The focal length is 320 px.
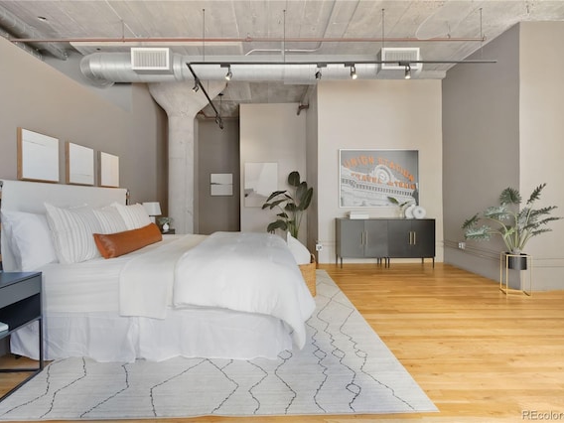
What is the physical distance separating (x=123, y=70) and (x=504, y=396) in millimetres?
4968

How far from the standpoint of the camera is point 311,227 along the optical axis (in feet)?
21.3

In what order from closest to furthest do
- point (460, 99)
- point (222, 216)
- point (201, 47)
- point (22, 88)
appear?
point (22, 88)
point (201, 47)
point (460, 99)
point (222, 216)

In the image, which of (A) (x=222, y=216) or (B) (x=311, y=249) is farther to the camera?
(A) (x=222, y=216)

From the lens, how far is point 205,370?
6.88ft

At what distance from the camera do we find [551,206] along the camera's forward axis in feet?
13.3

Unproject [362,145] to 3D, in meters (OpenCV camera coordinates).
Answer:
(1.43, -1.18, 5.73)

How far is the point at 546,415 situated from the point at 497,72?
426cm

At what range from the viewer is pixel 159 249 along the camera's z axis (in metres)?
2.92

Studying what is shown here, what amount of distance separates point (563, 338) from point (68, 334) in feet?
12.7

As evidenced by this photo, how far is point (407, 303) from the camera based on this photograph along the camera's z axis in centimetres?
355

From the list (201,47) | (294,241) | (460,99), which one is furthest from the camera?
(460,99)

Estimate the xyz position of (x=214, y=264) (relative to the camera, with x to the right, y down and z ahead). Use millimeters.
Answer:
(-478, 377, 2237)

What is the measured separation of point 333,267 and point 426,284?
1514mm

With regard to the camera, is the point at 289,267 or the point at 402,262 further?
the point at 402,262

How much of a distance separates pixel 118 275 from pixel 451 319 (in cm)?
295

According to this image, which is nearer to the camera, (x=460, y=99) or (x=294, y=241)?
(x=294, y=241)

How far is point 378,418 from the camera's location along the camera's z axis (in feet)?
5.52

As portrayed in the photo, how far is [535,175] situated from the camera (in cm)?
406

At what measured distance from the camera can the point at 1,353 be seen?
2236mm

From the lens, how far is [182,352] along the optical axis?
2.27 meters

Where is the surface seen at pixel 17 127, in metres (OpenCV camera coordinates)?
(-2.18, -0.69, 2.52)

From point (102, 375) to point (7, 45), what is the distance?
8.54 feet
